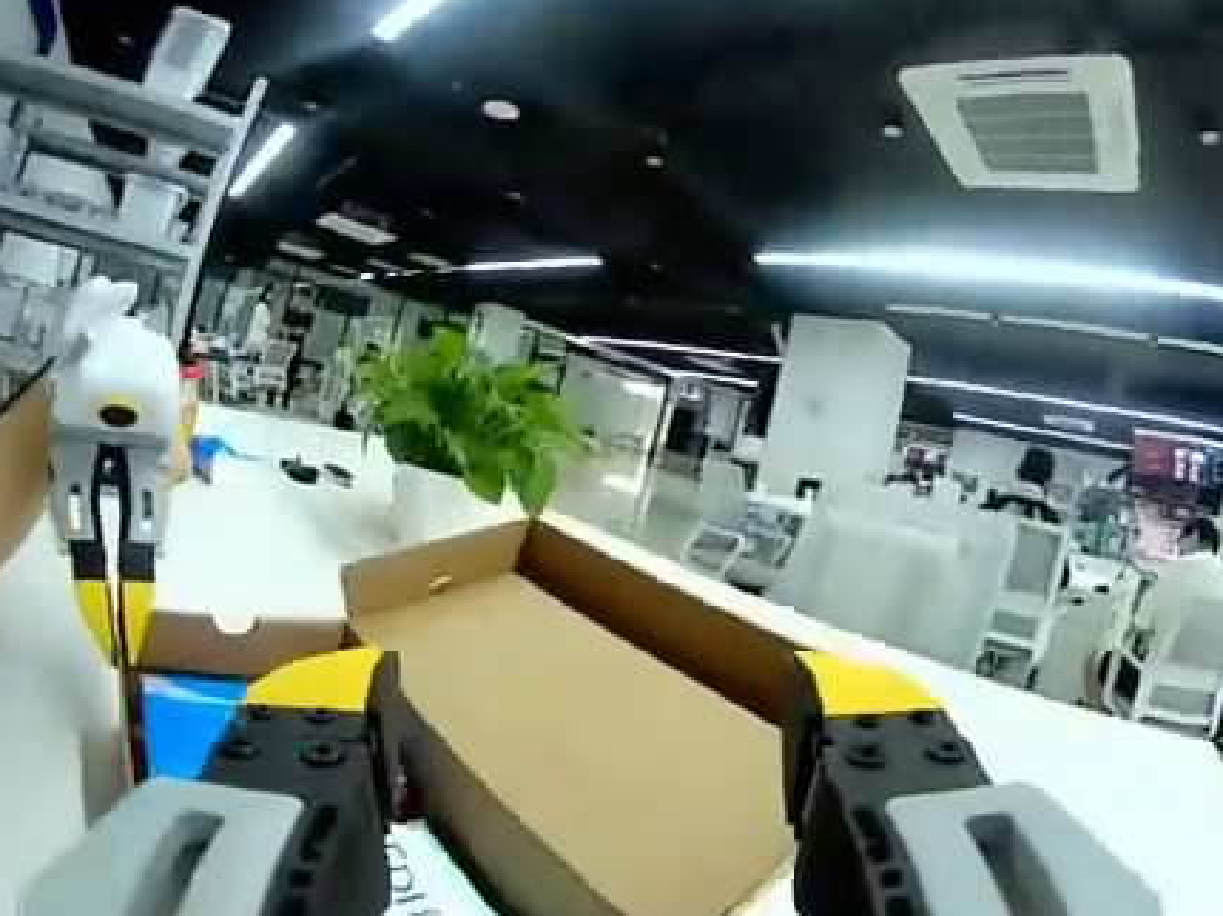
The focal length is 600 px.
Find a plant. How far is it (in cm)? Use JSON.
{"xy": [473, 419], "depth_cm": 81.8}
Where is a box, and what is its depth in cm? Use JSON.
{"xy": [593, 746], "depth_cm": 25.1}
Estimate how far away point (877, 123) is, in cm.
230.6
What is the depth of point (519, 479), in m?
0.824
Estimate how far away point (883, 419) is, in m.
4.546
